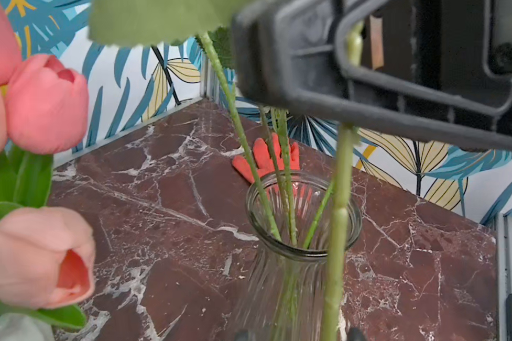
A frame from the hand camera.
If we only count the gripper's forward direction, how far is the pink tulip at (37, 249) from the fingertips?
30 mm
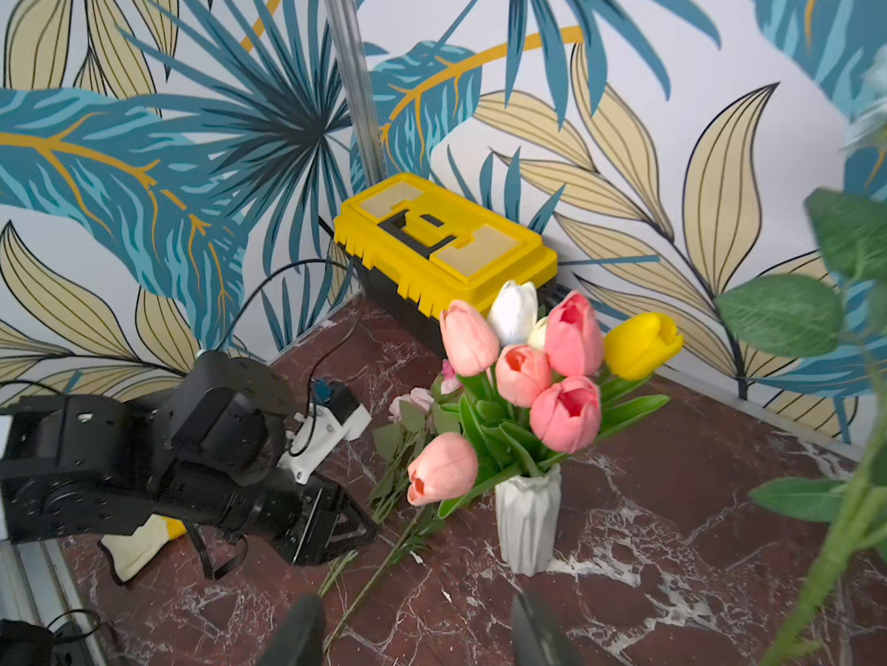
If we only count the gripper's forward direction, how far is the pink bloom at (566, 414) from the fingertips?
133 mm
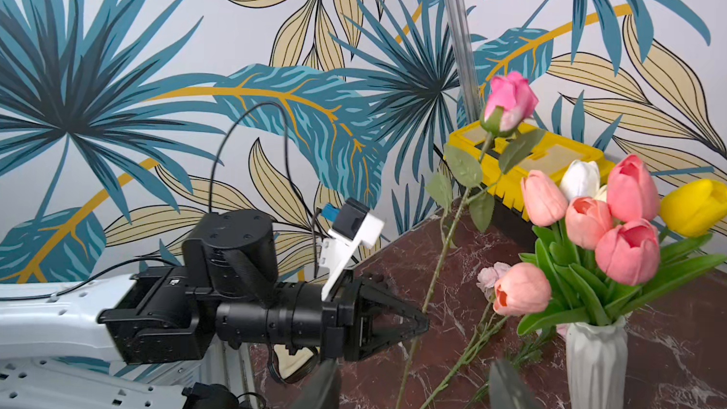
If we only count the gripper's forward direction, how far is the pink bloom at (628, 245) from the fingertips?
114 mm
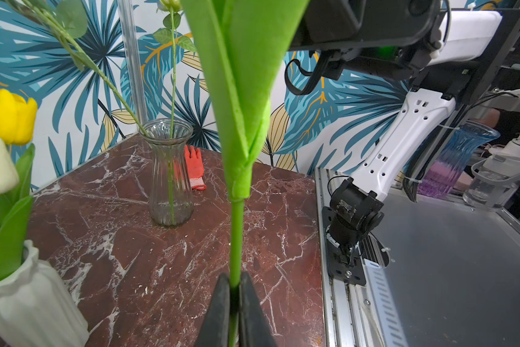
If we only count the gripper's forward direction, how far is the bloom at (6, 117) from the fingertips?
108 mm
